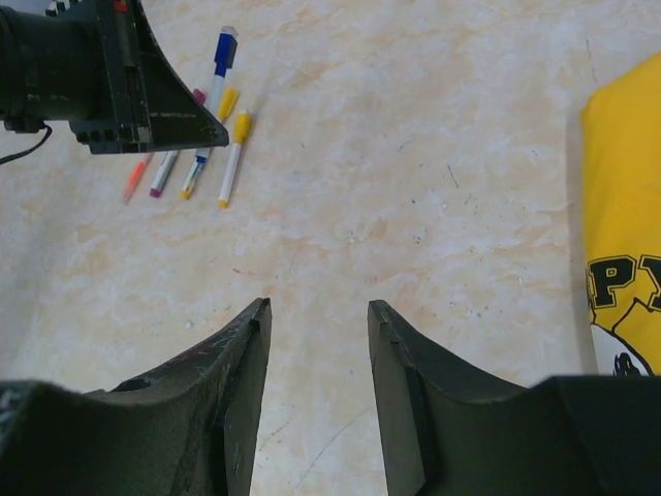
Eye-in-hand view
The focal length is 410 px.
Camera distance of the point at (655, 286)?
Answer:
Seen from the camera, the point at (655, 286) lies at a depth of 222 millimeters.
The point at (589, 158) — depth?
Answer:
From the look of it, the point at (589, 158) is 279 millimeters from the camera.
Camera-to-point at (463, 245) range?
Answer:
The estimated depth of the point at (463, 245) from the camera is 319 millimeters.
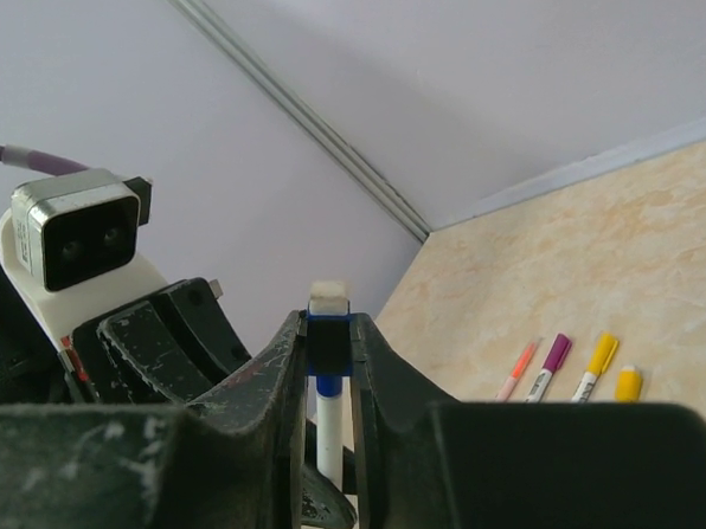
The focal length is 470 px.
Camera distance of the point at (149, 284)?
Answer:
Seen from the camera, the point at (149, 284) lies at a depth of 219 millimeters.
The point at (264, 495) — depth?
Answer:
From the look of it, the point at (264, 495) is 66 millimeters from the camera.
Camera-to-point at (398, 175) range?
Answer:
The estimated depth of the point at (398, 175) from the camera is 926 millimeters.
